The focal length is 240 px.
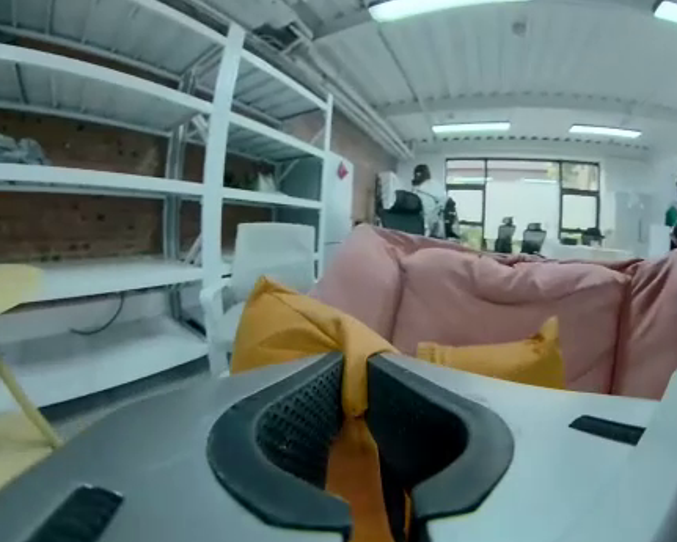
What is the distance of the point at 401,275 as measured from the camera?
0.421m

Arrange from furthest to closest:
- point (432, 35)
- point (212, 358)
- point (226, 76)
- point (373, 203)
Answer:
point (373, 203) → point (432, 35) → point (212, 358) → point (226, 76)

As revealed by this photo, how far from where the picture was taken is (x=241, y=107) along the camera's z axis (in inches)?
65.88

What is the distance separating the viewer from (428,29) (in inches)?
60.17

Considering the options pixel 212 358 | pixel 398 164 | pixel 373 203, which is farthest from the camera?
pixel 398 164

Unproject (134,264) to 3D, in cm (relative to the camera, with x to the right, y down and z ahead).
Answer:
(-111.0, -0.1, 108.1)

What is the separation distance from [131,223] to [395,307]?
170.8cm

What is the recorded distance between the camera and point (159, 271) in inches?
40.70

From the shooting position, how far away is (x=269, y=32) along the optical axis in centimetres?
149.6

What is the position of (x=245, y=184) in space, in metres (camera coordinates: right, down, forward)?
(-0.662, -0.598, 1.547)

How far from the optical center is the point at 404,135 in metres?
4.538

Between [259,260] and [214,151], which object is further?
[259,260]

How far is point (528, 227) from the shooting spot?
3.602 meters

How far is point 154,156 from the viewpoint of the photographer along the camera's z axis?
1269 mm

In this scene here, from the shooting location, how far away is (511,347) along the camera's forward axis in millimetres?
247

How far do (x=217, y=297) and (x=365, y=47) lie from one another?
2.891 m

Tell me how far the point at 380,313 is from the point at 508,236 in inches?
195.40

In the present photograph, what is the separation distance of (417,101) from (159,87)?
11.730 feet

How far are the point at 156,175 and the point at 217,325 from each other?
1123 mm

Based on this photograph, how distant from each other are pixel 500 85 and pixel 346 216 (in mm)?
2782

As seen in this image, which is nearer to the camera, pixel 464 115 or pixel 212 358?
pixel 212 358

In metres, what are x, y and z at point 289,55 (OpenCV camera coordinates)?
(-0.505, -2.072, 1.735)

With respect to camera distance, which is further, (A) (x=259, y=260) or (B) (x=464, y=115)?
(B) (x=464, y=115)
